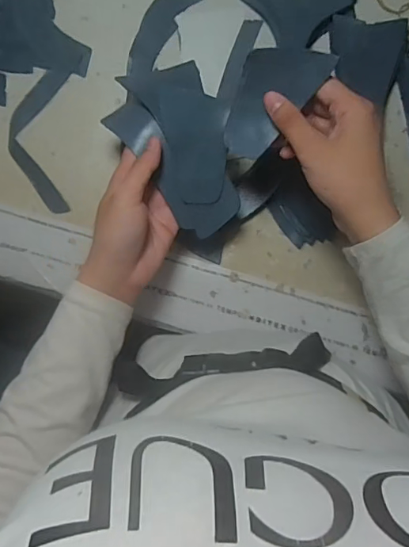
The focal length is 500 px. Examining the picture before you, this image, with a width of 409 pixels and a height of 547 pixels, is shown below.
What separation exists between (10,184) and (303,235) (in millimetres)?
279

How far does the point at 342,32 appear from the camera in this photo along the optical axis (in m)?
0.45

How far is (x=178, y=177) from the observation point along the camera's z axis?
38.7 centimetres

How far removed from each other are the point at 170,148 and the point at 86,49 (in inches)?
6.90

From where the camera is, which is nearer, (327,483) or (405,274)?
(327,483)

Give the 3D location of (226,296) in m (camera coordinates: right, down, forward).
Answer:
(0.021, 0.021, 0.463)

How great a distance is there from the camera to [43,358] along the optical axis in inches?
14.04

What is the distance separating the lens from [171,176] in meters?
0.39

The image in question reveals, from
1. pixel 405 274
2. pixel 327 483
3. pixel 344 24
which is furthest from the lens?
pixel 344 24

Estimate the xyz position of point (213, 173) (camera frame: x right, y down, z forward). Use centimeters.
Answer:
(0.7, -8.0, 39.0)

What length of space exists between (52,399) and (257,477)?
8.05 inches

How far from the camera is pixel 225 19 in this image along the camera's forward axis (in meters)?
0.47

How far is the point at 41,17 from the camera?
46.6 cm

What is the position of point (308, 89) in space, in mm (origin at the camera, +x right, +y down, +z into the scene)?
(71, -126, 329)

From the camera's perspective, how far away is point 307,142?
320mm

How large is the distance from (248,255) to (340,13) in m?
0.25

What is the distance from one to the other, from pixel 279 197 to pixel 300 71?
0.502 feet

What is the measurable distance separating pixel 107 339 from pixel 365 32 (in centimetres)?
36.0

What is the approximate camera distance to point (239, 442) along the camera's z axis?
0.678 feet

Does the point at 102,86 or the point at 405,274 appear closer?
the point at 405,274

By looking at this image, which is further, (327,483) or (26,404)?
(26,404)

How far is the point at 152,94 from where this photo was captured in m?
0.37

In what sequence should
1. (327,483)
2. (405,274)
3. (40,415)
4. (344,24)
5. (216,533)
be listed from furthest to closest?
(344,24)
(40,415)
(405,274)
(327,483)
(216,533)
